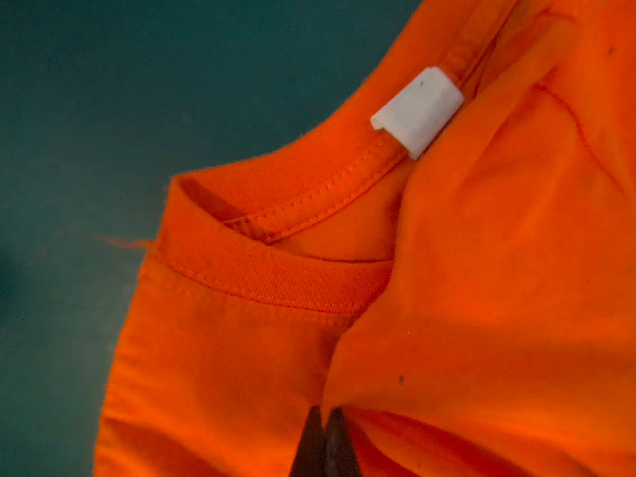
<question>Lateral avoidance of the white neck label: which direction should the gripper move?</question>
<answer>left</answer>
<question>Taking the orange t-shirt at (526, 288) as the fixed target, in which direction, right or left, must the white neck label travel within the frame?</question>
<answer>right</answer>
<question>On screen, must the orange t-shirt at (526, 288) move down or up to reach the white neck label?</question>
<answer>up</answer>
